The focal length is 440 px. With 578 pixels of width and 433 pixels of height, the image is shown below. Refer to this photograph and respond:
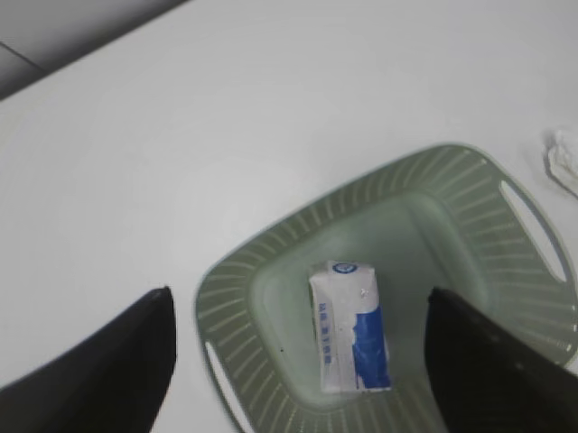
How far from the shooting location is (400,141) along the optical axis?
36.6 centimetres

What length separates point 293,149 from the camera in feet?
1.219

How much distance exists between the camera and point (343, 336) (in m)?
0.243

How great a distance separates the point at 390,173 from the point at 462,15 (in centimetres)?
17.6

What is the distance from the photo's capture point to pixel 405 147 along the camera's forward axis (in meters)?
0.366

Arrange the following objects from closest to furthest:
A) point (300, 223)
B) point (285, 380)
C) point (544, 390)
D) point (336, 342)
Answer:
point (544, 390) → point (336, 342) → point (300, 223) → point (285, 380)

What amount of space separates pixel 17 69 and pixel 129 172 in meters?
0.143

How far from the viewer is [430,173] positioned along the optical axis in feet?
1.045

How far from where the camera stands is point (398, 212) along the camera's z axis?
0.357 metres

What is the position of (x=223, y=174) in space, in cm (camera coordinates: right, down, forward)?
(-5.8, -2.4, 37.4)

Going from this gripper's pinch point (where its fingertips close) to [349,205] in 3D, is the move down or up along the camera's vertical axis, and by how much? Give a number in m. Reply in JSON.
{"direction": "up", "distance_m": 0.031}

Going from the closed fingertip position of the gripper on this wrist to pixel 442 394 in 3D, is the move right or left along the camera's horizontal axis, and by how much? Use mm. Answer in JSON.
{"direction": "right", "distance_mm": 34}

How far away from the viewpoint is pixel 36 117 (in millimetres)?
389

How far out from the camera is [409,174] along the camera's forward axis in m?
0.313

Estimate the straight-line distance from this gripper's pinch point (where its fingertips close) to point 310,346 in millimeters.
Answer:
248

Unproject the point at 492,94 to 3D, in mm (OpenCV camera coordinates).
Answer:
(164, -89, 364)

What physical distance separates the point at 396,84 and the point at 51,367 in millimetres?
343

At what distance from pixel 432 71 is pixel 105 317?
33.9 centimetres

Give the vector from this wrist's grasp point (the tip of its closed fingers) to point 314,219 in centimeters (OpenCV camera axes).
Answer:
(1.4, -2.0, 19.4)

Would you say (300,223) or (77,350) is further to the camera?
(300,223)

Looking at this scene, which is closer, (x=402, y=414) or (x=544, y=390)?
(x=544, y=390)

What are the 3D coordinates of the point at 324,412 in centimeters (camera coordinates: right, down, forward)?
(2.5, 16.1, 34.2)

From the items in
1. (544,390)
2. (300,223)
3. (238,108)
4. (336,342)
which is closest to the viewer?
(544,390)

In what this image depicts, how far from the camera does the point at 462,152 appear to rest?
0.889 ft

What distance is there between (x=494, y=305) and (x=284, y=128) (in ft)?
0.714

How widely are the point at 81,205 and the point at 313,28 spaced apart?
24.9 centimetres
